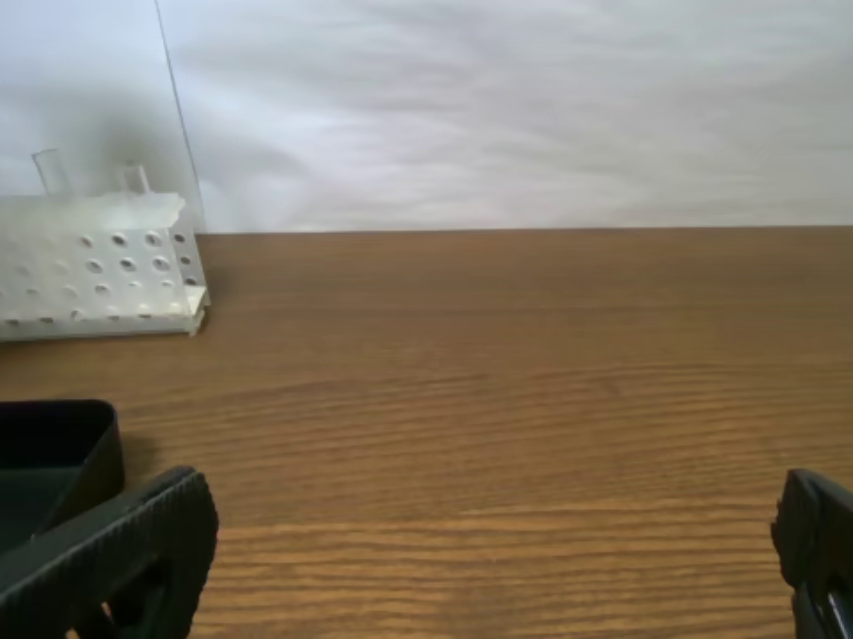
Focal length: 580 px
**Question:** Suppose you drive the end effector forward by 57 cm. Would you still come up short of the rack located at <71, 267>?
**Answer:** No.

**Question:** How far past the fingertips, in the pointing direction, is the tray located at <16, 451>, in cm?
**Answer:** 13.8 cm.

**Question:** What's the sideways correction so the jaws line up with the tray located at <16, 451>, in cm?
**Answer:** 27.1 cm left.

**Question:** In which lateral direction, left or right, does the rack located at <71, 267> sit relative to the gripper?
**Answer:** Left.

